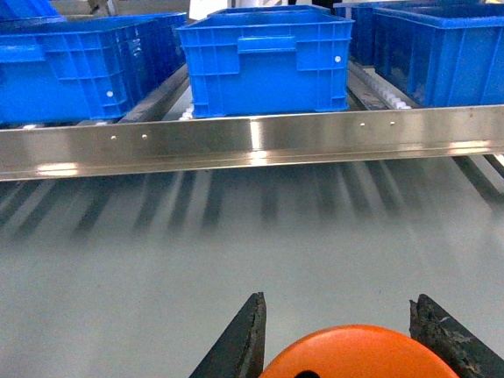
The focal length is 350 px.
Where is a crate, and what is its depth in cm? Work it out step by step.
Pixel: (279, 61)
Endpoints: (188, 66), (347, 59)
Span in pixels = sqrt((347 - 188)**2 + (66 - 59)**2) = 159 px
Actual span ~ 29.8 cm
Depth = focal length * actual span / span in pixels = 350 * 29.8 / 159 = 65.6 cm
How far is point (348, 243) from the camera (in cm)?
94.2
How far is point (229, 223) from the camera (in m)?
1.010
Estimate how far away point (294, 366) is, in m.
0.066
